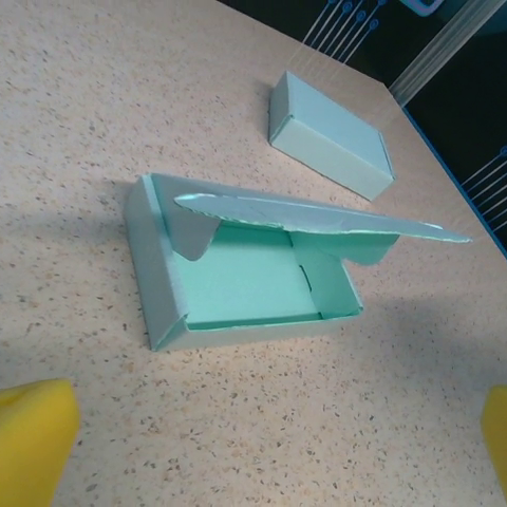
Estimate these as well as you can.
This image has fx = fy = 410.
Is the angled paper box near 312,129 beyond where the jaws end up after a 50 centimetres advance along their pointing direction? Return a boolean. false
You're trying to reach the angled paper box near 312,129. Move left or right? right
